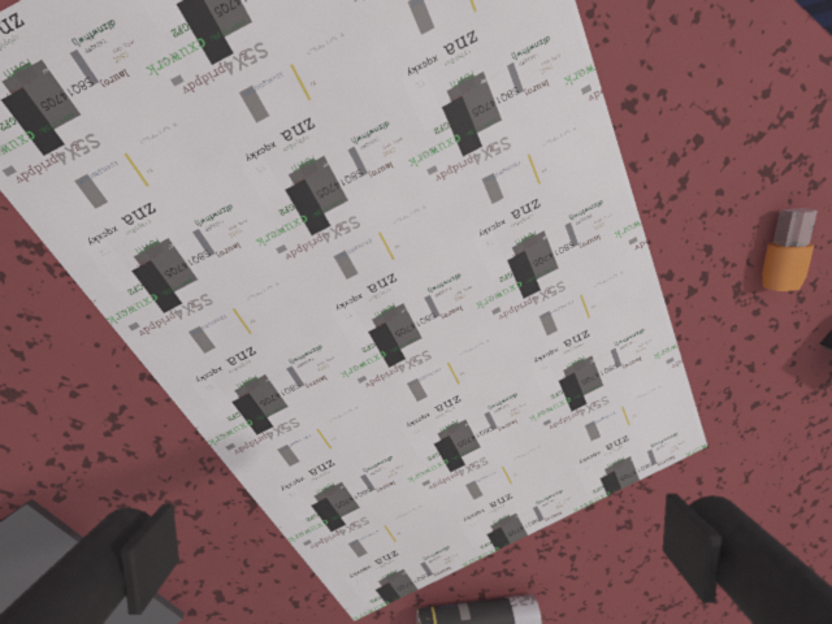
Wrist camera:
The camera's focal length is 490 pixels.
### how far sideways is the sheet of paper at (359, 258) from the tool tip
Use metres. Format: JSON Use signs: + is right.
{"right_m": -0.02}

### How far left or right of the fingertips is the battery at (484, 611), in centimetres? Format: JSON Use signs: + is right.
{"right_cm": 4}

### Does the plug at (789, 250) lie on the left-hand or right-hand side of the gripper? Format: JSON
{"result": "right"}

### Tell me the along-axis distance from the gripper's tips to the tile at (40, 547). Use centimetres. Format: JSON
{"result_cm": 10}

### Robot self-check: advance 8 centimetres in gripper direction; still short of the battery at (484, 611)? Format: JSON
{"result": true}

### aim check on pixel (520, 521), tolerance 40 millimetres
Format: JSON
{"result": false}

